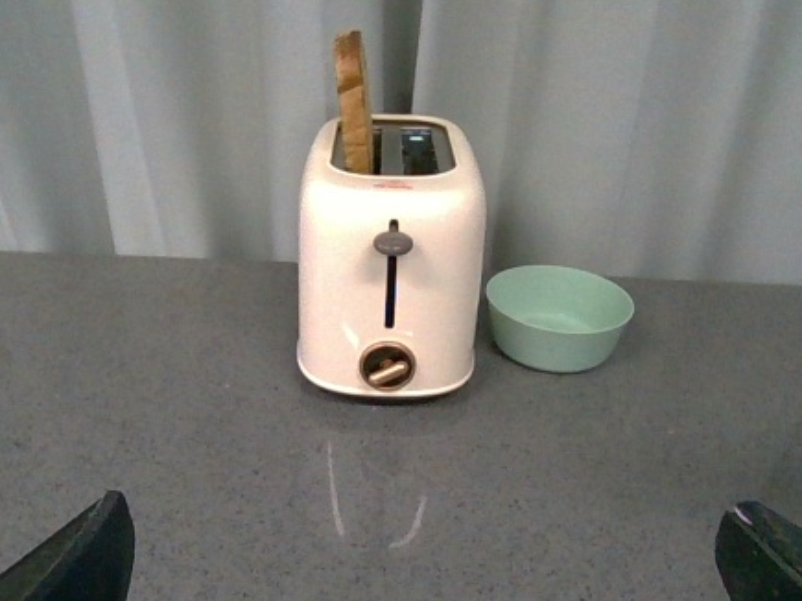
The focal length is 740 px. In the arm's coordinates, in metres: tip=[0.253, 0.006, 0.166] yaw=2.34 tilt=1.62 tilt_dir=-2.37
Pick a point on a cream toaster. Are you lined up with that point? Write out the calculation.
Cream toaster: pixel (393, 238)
Spot straight below the gripper: below the picture
Gap right in the picture ≈ 0.020 m
Gap up in the picture ≈ 0.362 m
Picture right, in the arm's axes = (cos(yaw), sin(yaw)) = (cos(2.34), sin(2.34)) = (-0.696, 0.718)
Picture up, in the arm's axes = (-sin(yaw), cos(yaw)) = (-0.718, -0.696)
Move = gap right * picture right + gap up * picture up = 0.020 * (-0.696, 0.718) + 0.362 * (-0.718, -0.696) = (-0.274, -0.238) m
Target = tip + move = (0.253, 0.006) + (-0.274, -0.238) = (-0.021, -0.232) m
Distance to move = sqrt((-0.274)^2 + (-0.238)^2) = 0.363 m
Lined up (within 0.02 m)? 0.363 >= 0.02, so no
